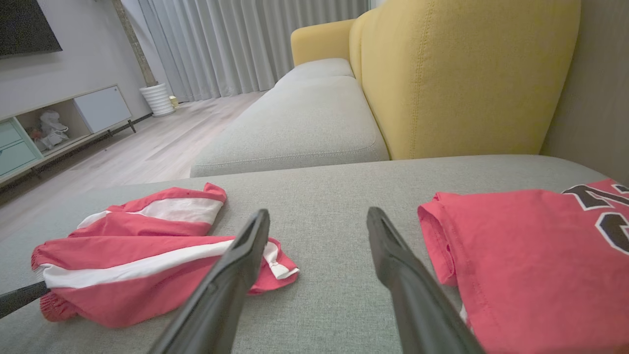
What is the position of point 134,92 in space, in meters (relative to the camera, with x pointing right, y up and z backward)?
(-2.241, 1.294, -2.937)

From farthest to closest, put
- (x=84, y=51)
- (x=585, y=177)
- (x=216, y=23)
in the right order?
(x=216, y=23) > (x=84, y=51) > (x=585, y=177)

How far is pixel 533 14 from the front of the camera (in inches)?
14.96

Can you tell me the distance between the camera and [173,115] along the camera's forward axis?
3.056m

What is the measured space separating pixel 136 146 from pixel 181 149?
615 mm

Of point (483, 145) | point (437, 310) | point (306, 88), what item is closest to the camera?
point (437, 310)

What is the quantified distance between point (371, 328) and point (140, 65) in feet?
12.803

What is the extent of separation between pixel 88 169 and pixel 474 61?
249.3 centimetres

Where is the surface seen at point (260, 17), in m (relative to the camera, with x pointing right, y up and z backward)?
(-0.718, 2.378, -3.155)

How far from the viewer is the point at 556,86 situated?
43.8 cm

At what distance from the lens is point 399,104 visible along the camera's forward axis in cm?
55.0

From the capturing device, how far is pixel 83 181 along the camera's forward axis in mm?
1640

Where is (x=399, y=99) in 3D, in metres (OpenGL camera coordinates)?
(0.192, 0.221, -0.546)

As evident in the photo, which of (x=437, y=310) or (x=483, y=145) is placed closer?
(x=437, y=310)

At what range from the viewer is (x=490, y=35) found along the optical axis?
403 mm

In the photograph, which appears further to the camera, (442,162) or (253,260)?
(442,162)

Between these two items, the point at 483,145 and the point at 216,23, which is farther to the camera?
the point at 216,23

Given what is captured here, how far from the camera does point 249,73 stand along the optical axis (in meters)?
3.540

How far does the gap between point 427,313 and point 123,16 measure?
4.034m

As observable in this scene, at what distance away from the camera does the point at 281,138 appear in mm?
672

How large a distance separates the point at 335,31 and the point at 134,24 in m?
2.623

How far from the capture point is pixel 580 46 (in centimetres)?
40.6

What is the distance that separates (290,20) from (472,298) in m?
3.859
